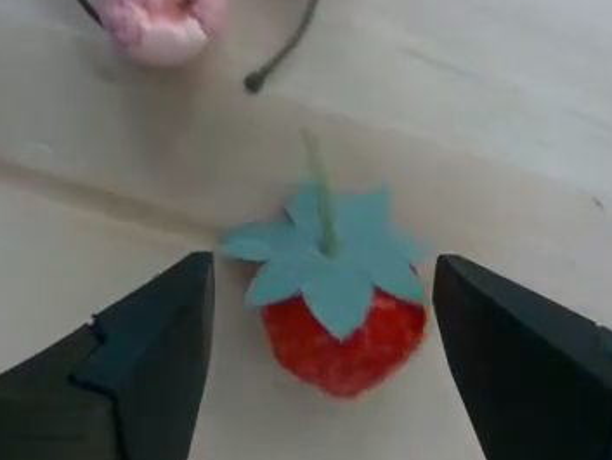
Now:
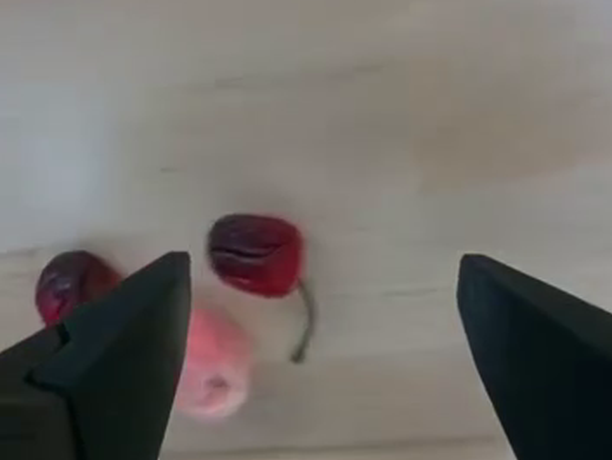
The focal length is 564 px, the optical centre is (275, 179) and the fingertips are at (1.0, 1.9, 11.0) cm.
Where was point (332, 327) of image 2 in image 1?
[311, 61]
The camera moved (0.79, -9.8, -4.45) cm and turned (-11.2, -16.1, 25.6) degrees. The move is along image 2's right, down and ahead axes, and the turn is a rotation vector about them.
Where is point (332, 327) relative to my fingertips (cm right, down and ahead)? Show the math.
In image 1: (311, 61)
Lens distortion: small
Without the rotation = (311, 61) rotated by (11.2, 16.1, -25.6) degrees = (391, -108)
Shift in y = -108 - 327 = -435 px
Pixels from centre = -108 - 179 = -287 px
Depth = (focal length × move down - pixels from centre × move ahead) / shift = (564 × (-9.8) - (-287) × (-4.45)) / (-435) = (-5527.2 - 1277.15) / (-435) = -6804.35 / (-435) = 15.6 cm
Right of the camera = (x - centre x) × depth / focal length = (332 - 275) × 15.6 / 564 = 1.6 cm
Down from the camera = (y - centre y) × depth / focal length = (327 - 179) × 15.6 / 564 = 4.1 cm
Offset = (right, down, depth) - fingertips = (1.6, 4.1, 15.6) - (1.0, 1.9, 11.0) = (0.6, 2.2, 4.6) cm
Between the fingers? no
